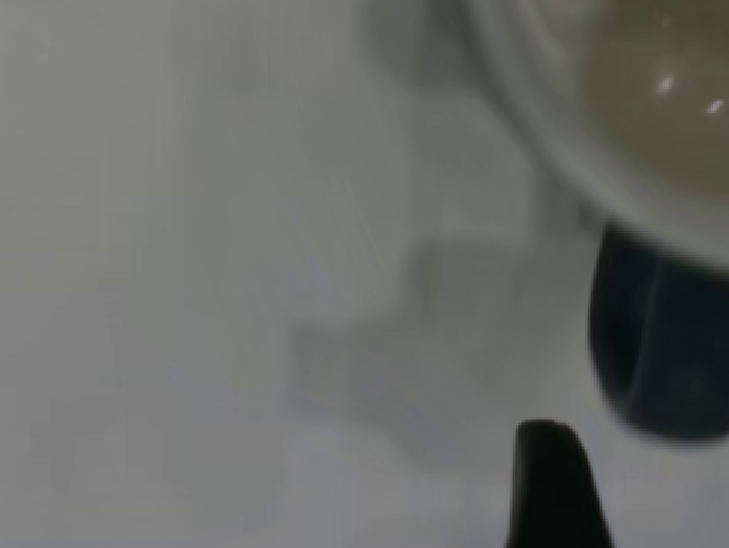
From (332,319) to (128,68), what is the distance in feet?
0.24

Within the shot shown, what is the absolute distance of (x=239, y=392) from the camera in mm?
224

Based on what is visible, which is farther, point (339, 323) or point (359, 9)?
point (339, 323)

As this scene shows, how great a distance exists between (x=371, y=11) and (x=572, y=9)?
4.1 centimetres

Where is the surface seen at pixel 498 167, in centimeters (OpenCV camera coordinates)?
(2.9, -2.3, 19.6)

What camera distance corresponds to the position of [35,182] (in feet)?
0.73

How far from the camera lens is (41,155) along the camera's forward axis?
219 millimetres

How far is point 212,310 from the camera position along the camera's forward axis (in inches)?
8.60

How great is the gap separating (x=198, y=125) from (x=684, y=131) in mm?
104

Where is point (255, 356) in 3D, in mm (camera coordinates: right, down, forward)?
(-26, 20, 220)

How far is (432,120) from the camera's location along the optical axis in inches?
7.69

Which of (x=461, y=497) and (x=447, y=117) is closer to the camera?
(x=447, y=117)

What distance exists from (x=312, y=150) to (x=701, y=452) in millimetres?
113

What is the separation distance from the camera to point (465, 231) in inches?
7.94

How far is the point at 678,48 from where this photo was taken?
7.42 inches

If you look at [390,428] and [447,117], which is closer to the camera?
[447,117]

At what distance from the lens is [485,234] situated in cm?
20.1

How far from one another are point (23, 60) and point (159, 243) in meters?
0.05

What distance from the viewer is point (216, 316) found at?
0.717 ft

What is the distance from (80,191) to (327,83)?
0.07 meters

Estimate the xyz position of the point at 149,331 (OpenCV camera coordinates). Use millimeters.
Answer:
(-52, 14, 225)
